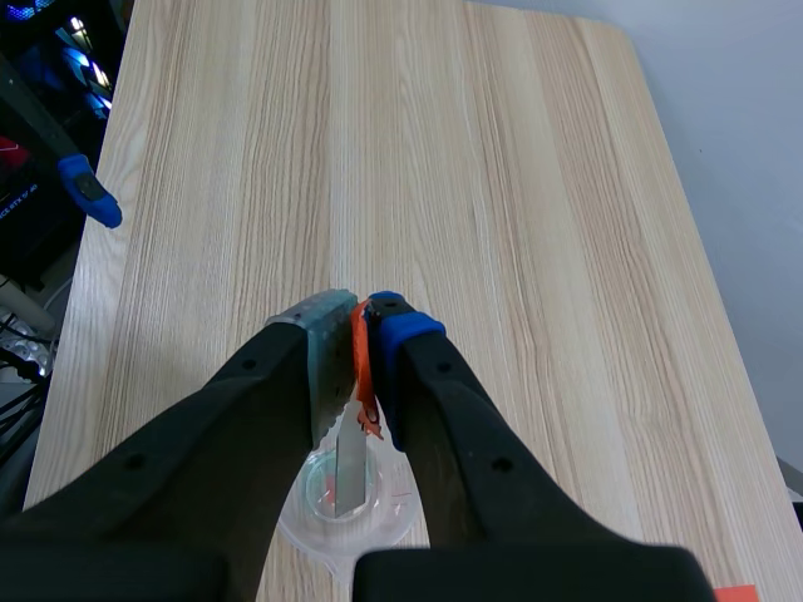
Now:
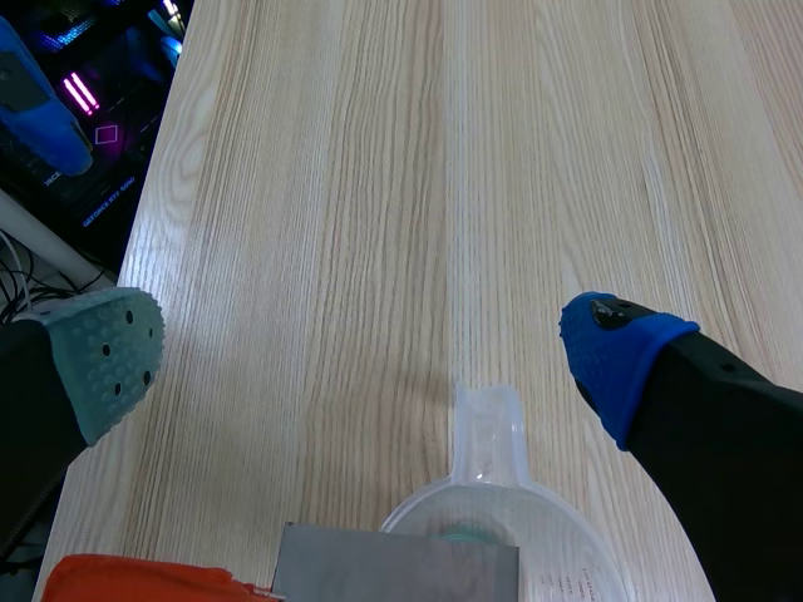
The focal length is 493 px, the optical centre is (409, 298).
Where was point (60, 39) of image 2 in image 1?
out of view
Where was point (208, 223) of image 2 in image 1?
[145, 240]
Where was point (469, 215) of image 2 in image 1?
[347, 234]
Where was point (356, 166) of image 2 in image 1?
[262, 196]
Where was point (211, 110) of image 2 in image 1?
[142, 149]
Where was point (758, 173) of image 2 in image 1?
[550, 206]
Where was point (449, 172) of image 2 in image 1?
[333, 202]
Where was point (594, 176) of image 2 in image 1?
[438, 206]
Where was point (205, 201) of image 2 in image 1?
[141, 222]
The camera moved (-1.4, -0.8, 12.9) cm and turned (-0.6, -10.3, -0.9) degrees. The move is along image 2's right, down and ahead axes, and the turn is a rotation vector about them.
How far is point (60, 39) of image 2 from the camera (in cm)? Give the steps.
In image 1: out of view, so can't triangulate
Depth by eye ≈ 73.5 cm
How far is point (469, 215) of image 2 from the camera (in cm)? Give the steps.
In image 1: (347, 234)
Lens distortion: small
With the camera's turn undone = (347, 234) rotated by (0.6, 10.3, 0.9) degrees = (437, 229)
Disparity in x = 437 − 469 = -32 px
Pixels from centre = 437 − 409 = 28 px
Depth = (focal length × move right − pixels from centre × move ahead) ÷ disparity = (493 × (-1.4) − 28 × 12.9) ÷ (-32) = (-690.2 − 361.2) ÷ (-32) = -1051.4 ÷ (-32) = 32.9 cm
